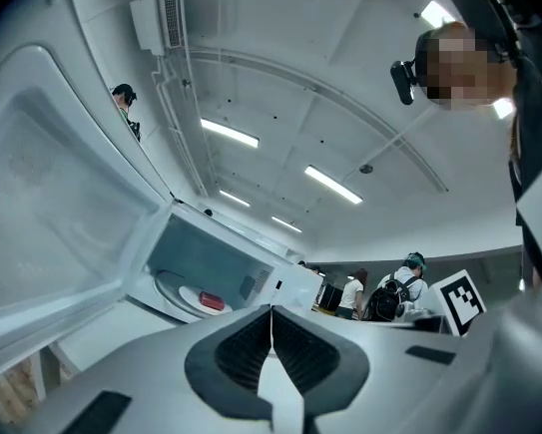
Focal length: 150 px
The real-world distance between the spot at (298, 332) and the spot at (397, 236) is approximately 10.5 ft.
Measured from the camera, the spot at (248, 153) sits behind the spot at (298, 332) by 12.5 ft.
A string stretched from the spot at (148, 125) to the spot at (248, 153) would measure 8.0 ft.
Seen from the camera, the spot at (180, 251) lies at a depth of 1.6 ft.
The z-distance from the camera to the spot at (222, 106) is 9.3 ft.
The direct distance between the spot at (180, 251) and the spot at (257, 115) works out to 10.4 ft.
The z-distance from the camera to the spot at (148, 125) is 7.7 ft.
Looking through the camera, the spot at (397, 236) is about 7.4 ft away.
